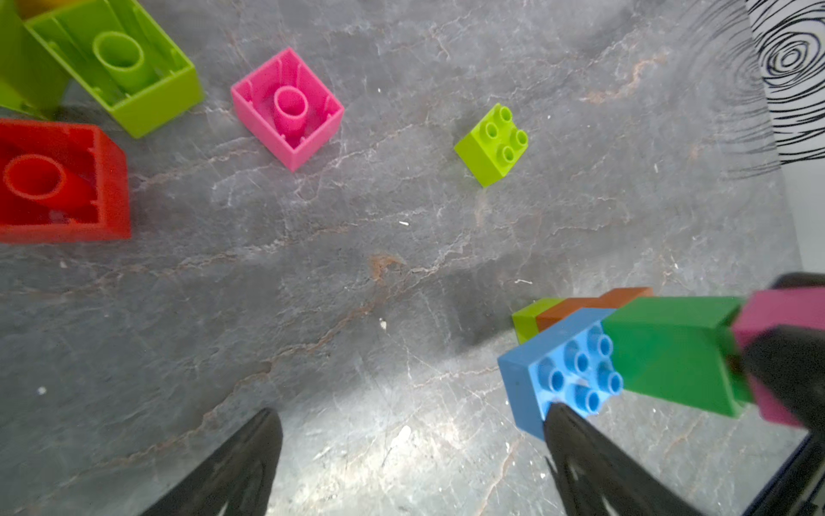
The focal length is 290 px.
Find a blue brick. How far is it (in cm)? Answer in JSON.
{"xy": [560, 368], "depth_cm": 12.0}
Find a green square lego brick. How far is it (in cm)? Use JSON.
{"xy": [491, 147], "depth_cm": 16.9}
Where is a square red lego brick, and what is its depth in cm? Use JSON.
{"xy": [73, 164], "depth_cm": 9.8}
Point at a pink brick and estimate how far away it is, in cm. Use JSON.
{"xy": [288, 108], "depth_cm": 12.8}
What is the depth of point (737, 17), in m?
0.411
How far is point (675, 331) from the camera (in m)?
0.108
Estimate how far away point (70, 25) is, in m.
0.094
